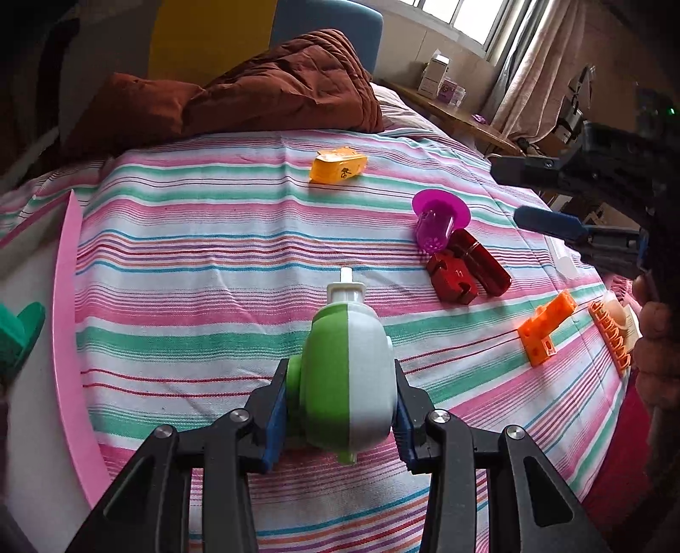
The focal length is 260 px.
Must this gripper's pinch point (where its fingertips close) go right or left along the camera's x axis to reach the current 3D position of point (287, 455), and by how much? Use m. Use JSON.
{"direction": "left", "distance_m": 0.023}

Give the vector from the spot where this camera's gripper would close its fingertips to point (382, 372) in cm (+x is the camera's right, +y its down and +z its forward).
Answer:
(1.7, -0.7, -3.6)

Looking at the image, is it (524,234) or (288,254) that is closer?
(288,254)

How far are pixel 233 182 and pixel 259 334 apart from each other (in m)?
0.153

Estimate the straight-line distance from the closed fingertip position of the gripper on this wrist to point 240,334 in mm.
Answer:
55

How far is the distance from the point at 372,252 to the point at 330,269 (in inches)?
1.66

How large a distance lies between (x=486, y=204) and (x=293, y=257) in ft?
1.021

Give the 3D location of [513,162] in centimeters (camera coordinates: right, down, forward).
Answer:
(9.7, -7.4, 10.6)

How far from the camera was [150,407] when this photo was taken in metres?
0.096

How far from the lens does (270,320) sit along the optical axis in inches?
5.72

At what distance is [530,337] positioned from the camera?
18.0 centimetres

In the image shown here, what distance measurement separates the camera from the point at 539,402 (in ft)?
0.504

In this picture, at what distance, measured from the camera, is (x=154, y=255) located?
0.146 meters

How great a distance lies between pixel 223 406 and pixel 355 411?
2.71 inches

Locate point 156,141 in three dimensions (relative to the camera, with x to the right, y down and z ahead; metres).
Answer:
(-0.218, -0.187, 0.215)

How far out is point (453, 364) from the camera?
0.158m

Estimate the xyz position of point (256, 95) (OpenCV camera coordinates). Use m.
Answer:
(-0.101, -0.249, 0.240)

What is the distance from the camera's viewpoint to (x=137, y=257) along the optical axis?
140 mm

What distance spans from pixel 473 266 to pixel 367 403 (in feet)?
0.595

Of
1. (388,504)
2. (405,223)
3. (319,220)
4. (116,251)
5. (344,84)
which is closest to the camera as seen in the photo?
(388,504)

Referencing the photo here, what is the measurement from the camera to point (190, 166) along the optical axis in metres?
0.211

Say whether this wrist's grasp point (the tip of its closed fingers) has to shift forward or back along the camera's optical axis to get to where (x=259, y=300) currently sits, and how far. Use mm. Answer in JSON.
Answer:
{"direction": "forward", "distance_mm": 20}

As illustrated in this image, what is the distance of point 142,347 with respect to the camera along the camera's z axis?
0.365ft

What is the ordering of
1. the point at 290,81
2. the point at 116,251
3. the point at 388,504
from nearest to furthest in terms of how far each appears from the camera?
the point at 388,504
the point at 116,251
the point at 290,81

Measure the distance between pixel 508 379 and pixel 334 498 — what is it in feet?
0.496

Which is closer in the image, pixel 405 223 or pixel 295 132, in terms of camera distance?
pixel 405 223

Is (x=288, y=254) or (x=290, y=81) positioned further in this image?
(x=290, y=81)
